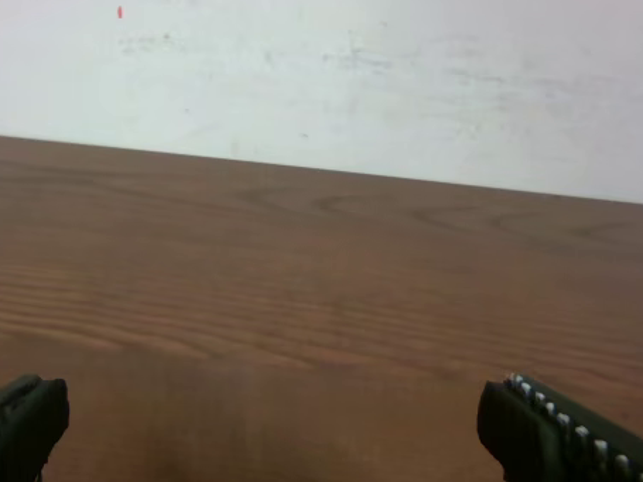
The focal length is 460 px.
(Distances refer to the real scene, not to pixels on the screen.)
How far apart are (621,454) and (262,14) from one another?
0.533 metres

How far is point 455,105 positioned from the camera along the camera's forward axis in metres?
0.574

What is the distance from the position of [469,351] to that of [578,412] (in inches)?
11.56

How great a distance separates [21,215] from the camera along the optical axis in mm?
418

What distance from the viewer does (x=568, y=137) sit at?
607 millimetres

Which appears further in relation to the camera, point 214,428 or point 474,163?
point 474,163

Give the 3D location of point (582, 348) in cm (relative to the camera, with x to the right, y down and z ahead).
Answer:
(20.7, 8.6, 38.4)

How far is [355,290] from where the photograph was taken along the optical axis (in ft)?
1.321

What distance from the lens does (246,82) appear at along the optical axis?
0.544 meters

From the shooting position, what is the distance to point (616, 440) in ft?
0.235

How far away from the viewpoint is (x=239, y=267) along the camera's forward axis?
1.319 ft

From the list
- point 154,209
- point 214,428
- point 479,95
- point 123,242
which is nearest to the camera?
point 214,428

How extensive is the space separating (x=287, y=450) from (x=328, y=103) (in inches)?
16.40

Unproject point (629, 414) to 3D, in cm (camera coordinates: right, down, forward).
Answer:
(20.9, 11.9, 33.2)

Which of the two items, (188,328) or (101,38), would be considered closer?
(188,328)

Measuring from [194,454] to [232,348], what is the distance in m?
0.083

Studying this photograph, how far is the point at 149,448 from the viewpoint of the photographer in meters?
0.248

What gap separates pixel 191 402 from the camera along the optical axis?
0.279 m

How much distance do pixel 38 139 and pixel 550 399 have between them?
656 millimetres

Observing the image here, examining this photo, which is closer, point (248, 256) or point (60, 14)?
point (248, 256)

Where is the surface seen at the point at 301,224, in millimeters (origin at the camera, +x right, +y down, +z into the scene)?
(-22, -18, 483)

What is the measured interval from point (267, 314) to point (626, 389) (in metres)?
0.268

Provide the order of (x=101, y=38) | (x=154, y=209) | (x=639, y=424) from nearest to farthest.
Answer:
(x=639, y=424) → (x=154, y=209) → (x=101, y=38)
